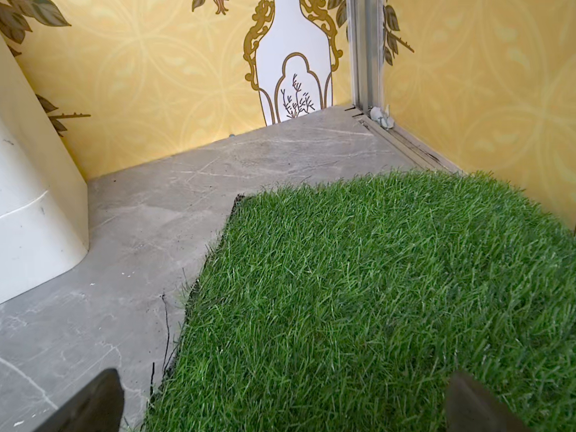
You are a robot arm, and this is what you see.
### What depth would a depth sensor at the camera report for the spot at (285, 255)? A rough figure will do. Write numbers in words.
twenty-nine centimetres

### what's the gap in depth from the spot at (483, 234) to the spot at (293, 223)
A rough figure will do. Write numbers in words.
four centimetres

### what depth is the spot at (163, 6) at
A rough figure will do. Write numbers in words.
forty-four centimetres

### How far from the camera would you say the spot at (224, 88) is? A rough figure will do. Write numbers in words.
fifty-two centimetres

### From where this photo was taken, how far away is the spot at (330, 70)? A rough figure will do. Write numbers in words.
fifty-seven centimetres

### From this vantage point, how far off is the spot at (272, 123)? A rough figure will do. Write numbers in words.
fifty-seven centimetres

